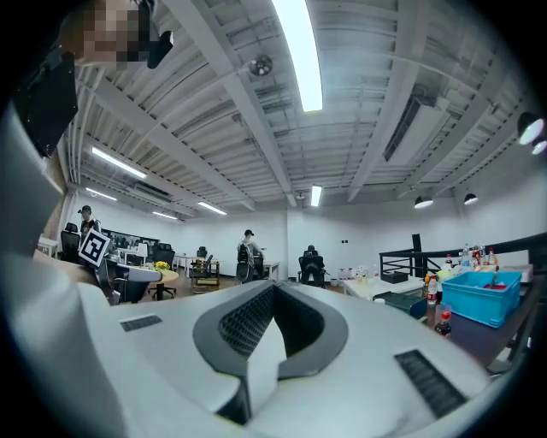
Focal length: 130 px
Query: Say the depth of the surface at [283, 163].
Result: 2.59 m
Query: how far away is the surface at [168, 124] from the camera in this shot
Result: 1.54 m
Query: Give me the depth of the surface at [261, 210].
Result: 5.07 m
